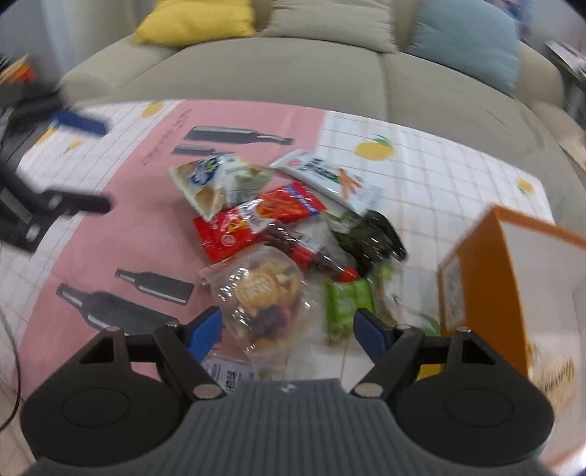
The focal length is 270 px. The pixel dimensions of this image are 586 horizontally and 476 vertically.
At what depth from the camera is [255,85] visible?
0.51m

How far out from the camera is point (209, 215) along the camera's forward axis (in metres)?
0.26

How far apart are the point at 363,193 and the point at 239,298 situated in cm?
20.4

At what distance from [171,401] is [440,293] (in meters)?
0.28

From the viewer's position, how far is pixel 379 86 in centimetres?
55.1

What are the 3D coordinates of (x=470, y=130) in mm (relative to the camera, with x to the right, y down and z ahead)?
(394, -254, 462)

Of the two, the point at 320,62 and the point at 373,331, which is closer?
the point at 373,331

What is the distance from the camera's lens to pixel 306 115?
0.44 m

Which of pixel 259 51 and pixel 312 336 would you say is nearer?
pixel 312 336

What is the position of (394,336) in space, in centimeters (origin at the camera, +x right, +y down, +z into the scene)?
(4.1, 3.5, 9.7)

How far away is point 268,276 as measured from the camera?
20.1cm

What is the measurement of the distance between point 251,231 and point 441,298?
0.21m

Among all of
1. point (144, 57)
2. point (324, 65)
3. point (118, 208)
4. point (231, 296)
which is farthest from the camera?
point (144, 57)

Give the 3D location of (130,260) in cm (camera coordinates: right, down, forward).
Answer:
(-17.8, 1.5, 27.2)

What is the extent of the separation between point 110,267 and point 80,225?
0.346 ft

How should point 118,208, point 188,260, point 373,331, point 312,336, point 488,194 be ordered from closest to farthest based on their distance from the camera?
point 373,331, point 312,336, point 188,260, point 118,208, point 488,194

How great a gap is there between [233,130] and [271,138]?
2.68 inches

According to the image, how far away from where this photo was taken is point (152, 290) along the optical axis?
0.25 meters

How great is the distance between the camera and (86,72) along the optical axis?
538mm

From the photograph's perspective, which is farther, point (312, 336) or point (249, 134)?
point (249, 134)

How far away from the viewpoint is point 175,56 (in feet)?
2.15

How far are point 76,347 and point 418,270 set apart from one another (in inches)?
14.94

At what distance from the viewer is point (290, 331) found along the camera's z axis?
0.642 feet
